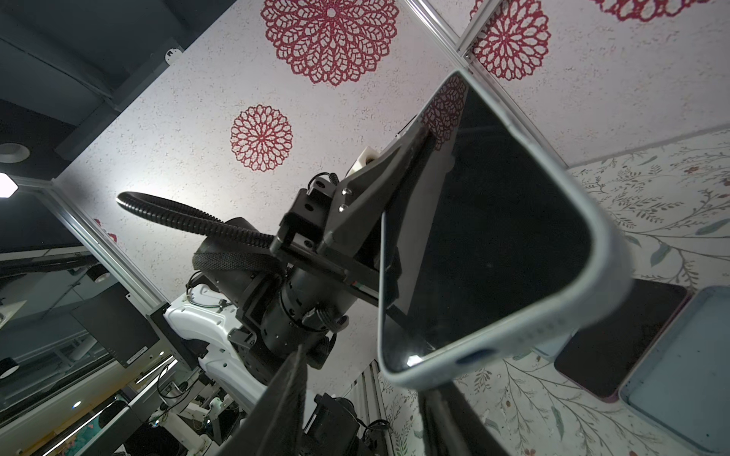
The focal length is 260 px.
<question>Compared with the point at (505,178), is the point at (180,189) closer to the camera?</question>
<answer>no</answer>
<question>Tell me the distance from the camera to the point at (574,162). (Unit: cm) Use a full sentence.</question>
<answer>The distance between the camera and the point at (574,162) comes out to 69.2 centimeters.</answer>
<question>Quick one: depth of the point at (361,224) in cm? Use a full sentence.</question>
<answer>From the lens, the point at (361,224) is about 13.9 centimeters away.</answer>
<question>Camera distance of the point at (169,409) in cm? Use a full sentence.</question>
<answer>By my estimate, the point at (169,409) is 77.9 centimeters from the camera.</answer>
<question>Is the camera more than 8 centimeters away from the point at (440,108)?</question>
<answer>yes</answer>
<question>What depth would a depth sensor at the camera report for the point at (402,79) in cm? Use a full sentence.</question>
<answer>Seen from the camera, the point at (402,79) lies at a depth of 72.2 centimeters.</answer>
